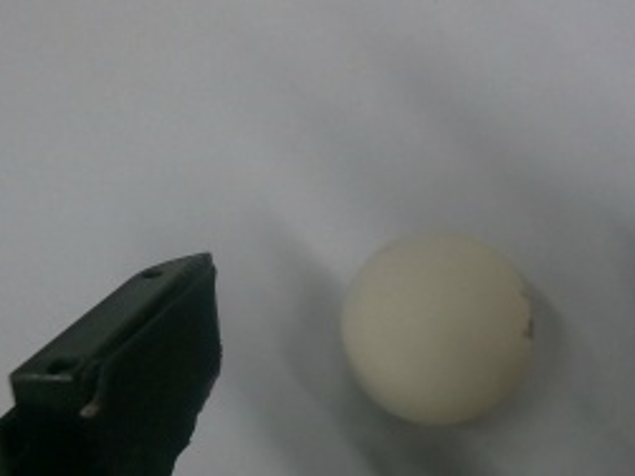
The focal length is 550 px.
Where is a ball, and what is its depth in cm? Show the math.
Pixel: (438, 327)
Edges: (342, 327), (535, 327)
Span in pixels = 535 − 342 = 193 px
Physical span ≈ 3.9 cm
Distance from the camera = focal length × physical span ÷ span in pixels = 550 × 3.9 ÷ 193 = 11.1 cm
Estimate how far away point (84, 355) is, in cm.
6.2
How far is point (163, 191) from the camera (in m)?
0.148
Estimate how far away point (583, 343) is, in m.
0.138
